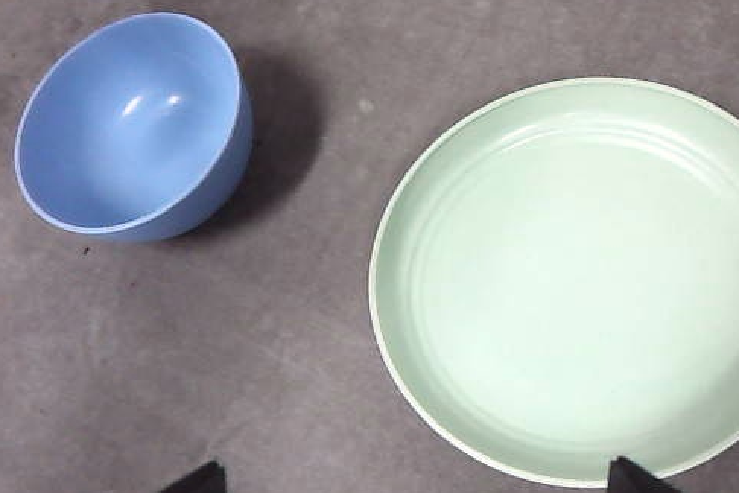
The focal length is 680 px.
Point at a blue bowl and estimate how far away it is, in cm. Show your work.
Location: (136, 136)
Endpoints: (20, 127), (251, 127)
Size in the image = 251 − 20 = 231 px
Actual size ≈ 13.2 cm
Distance = focal length × actual size / size in the image = 680 × 13.2 / 231 = 38.9 cm
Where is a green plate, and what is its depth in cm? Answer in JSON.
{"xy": [598, 267], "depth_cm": 33.6}
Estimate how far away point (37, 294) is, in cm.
41.4
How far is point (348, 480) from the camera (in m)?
0.34
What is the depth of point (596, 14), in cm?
38.8
